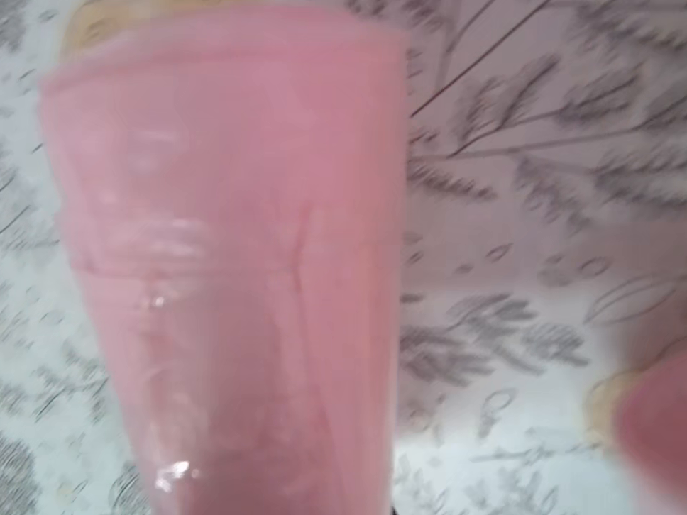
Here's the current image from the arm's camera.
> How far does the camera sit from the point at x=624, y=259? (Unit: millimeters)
Approx. 128 millimeters.
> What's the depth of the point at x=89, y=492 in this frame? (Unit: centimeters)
Approx. 20.1 centimeters.
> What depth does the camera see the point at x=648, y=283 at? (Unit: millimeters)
Approx. 128 millimeters.
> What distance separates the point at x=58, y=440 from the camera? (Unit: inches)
Approx. 7.7 inches.
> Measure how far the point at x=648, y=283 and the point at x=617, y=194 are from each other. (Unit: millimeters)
Approx. 23 millimeters.
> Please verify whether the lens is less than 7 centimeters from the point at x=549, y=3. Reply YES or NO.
NO.
